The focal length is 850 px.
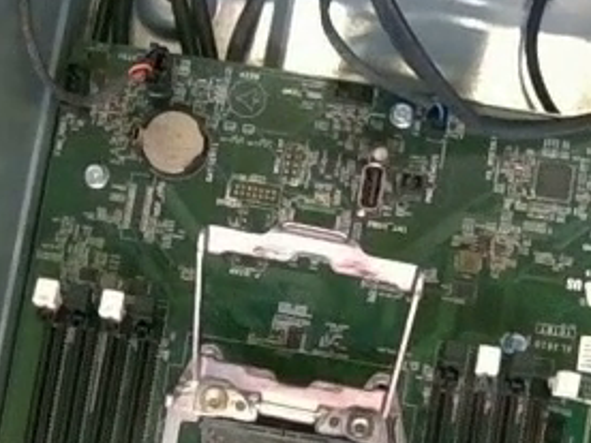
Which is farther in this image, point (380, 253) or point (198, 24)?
point (198, 24)

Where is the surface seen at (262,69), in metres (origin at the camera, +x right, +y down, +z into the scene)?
(-0.011, -0.049, 0.282)

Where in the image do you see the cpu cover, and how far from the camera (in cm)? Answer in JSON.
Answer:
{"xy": [311, 309], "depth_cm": 27.1}

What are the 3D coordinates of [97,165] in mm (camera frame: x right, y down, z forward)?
(-64, -18, 280)

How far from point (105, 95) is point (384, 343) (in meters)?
0.119

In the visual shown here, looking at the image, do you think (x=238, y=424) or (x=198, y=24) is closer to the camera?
(x=238, y=424)

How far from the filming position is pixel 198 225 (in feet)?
0.907

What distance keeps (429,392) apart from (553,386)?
0.039 m

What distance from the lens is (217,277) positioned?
0.274 meters

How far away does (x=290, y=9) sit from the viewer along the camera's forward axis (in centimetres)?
29.9

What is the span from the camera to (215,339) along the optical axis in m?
0.272

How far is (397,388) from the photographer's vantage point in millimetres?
266

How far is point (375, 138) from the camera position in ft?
0.908

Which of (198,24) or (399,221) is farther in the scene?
(198,24)

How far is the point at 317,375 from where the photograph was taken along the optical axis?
0.880ft

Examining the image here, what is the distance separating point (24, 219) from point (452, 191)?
137 millimetres

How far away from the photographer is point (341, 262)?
0.272 metres

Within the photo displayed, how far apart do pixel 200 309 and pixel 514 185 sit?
10.8 cm
